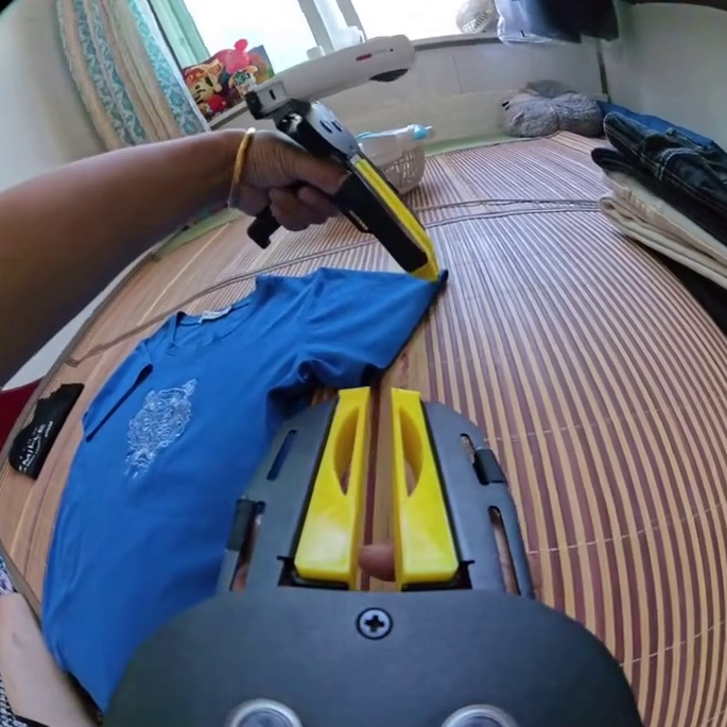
Along the viewing direction, how far away is the point at (471, 355)?
About 323 mm
Is the point at (520, 403) more in the foreground than the point at (574, 429)? Return a boolean.
False
Looking at this photo, is the point at (602, 400) or the point at (599, 543) farther from where the picture was taken?
The point at (602, 400)
Is the point at (443, 238) more remote from the camera than the point at (238, 409)? Return a boolean.
True
Say how far the point at (602, 400) is from the point at (520, 403).
About 85 mm
What's the as-the-crow-flies distance from the point at (471, 355) to the point at (443, 238)?
About 321 mm
Estimate the real-world distance between the point at (574, 429) and the point at (238, 409).
About 406 mm
